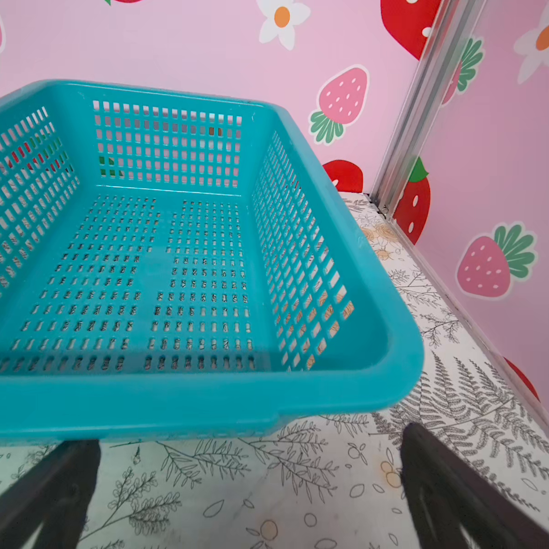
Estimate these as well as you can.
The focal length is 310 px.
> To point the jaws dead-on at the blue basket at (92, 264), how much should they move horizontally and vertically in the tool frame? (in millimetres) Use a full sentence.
It's 137 mm to the left and 33 mm down in the gripper's frame.
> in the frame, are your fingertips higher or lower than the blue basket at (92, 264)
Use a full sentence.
The fingertips are lower in the frame.
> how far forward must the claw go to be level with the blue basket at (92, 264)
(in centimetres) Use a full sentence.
To be level with the blue basket at (92, 264), the gripper must still advance 18.5 cm.
